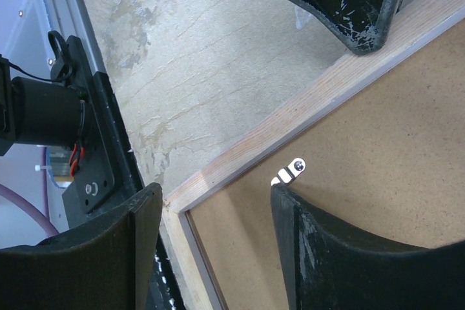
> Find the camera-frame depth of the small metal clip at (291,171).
14.9 centimeters
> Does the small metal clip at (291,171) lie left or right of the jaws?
Right
